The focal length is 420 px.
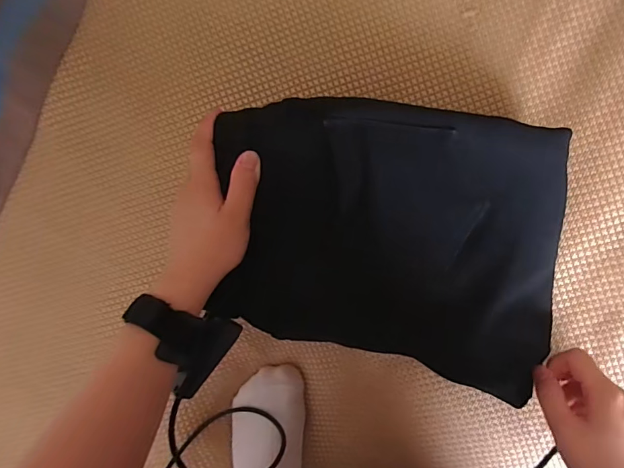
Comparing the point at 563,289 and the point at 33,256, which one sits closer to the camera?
the point at 563,289

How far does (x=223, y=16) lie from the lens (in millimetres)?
424

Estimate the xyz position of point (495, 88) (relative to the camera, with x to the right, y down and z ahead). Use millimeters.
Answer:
(168, -132, 358)

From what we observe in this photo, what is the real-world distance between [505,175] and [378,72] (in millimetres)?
160

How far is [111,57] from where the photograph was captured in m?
0.46

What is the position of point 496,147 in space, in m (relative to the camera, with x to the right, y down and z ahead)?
(0.141, -0.065, 0.299)

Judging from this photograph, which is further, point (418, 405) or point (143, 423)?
point (418, 405)

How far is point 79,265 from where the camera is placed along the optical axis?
1.732 ft

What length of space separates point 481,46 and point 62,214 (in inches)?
18.23

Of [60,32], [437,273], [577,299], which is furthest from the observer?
[60,32]

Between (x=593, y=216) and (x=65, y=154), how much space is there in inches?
20.72

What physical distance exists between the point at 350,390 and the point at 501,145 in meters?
0.30

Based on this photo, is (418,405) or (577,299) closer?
(577,299)

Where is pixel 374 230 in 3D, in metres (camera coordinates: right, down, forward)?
(0.052, -0.003, 0.331)

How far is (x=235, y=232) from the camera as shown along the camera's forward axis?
34.5cm

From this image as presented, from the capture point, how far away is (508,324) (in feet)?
1.04

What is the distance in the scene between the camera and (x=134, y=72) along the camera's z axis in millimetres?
452

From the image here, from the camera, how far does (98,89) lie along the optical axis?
46.4cm

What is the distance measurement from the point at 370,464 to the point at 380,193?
33.0 centimetres

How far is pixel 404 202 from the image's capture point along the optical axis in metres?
0.32

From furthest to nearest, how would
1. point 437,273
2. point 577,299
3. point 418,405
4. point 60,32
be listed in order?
1. point 60,32
2. point 418,405
3. point 577,299
4. point 437,273

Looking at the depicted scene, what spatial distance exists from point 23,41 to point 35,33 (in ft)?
0.05

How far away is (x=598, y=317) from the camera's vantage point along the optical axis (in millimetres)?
353
